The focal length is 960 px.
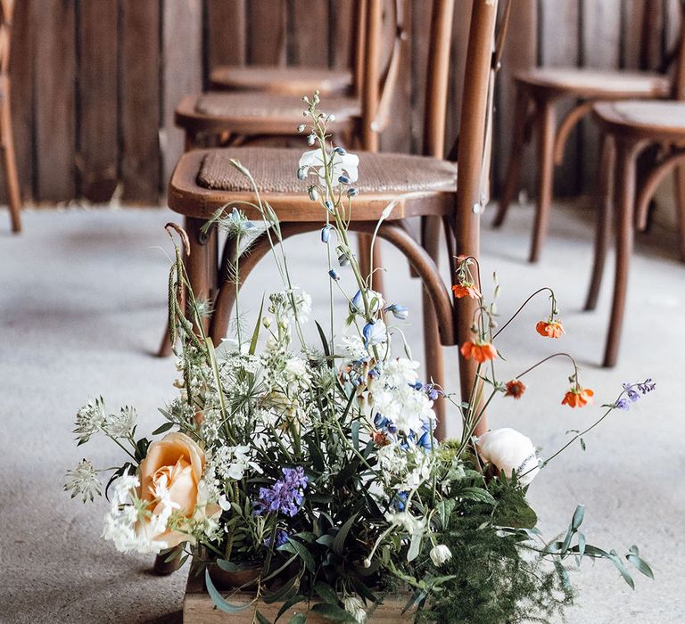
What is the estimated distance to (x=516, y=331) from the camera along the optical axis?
7.33 feet

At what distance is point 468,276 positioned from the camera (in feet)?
3.84

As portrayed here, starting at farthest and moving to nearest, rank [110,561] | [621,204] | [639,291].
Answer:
[639,291] > [621,204] > [110,561]

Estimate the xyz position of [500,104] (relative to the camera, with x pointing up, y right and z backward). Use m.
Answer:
(0.73, 0.56, -3.37)

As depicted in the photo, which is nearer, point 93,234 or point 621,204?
point 621,204

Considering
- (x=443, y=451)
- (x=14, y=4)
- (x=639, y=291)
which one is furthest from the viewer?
(x=14, y=4)

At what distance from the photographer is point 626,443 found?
5.52ft

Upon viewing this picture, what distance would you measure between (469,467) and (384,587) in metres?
0.17

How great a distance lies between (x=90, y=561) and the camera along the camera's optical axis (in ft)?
4.19

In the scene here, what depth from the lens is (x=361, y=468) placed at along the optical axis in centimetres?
109

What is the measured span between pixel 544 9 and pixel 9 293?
2.05 metres

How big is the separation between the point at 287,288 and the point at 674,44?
2759 mm

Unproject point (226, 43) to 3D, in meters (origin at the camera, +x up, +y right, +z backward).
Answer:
(0.92, -0.40, -3.27)

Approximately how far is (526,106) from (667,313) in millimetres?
836

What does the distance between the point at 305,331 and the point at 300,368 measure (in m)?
1.16

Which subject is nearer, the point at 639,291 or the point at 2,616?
the point at 2,616

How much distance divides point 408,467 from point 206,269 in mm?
404

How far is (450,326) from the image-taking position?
4.27ft

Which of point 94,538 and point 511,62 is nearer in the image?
point 94,538

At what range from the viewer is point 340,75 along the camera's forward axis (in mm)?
2549

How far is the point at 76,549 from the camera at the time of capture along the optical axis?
1307 mm

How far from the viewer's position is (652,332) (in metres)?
2.25

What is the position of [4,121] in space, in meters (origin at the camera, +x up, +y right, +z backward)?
(0.56, -0.99, -2.81)
